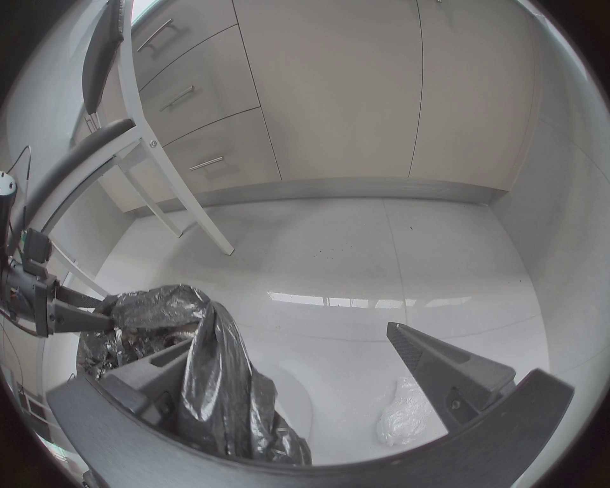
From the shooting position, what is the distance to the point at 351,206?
53.6 centimetres

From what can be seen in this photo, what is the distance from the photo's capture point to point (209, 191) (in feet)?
1.843

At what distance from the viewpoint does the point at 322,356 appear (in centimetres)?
27.5

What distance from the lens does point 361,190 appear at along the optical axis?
1.744 ft

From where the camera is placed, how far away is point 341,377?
24.4 centimetres

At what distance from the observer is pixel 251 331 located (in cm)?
32.3

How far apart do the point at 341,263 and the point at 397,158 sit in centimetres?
32.0

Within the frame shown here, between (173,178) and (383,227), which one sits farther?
(383,227)

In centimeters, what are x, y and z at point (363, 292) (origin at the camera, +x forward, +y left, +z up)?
(34.3, -13.0, -10.7)

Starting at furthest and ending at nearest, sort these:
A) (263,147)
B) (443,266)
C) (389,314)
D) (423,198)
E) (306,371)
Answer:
(423,198), (263,147), (443,266), (389,314), (306,371)

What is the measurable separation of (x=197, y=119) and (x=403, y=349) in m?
0.618

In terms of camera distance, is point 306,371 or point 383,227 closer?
point 306,371

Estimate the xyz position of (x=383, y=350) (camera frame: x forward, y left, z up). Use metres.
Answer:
(0.259, -0.149, -0.202)

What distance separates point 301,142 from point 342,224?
257 mm

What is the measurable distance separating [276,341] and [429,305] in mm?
335

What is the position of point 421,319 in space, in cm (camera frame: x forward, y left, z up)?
(27.8, -24.2, -15.6)

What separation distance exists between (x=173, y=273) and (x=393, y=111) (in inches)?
31.33

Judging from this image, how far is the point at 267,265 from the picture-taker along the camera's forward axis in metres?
0.434

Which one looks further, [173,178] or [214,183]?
[214,183]

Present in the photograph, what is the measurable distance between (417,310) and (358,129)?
435 mm

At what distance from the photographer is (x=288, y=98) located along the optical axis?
305mm

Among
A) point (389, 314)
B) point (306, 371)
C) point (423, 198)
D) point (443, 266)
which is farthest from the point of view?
point (423, 198)

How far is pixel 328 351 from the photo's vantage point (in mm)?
280
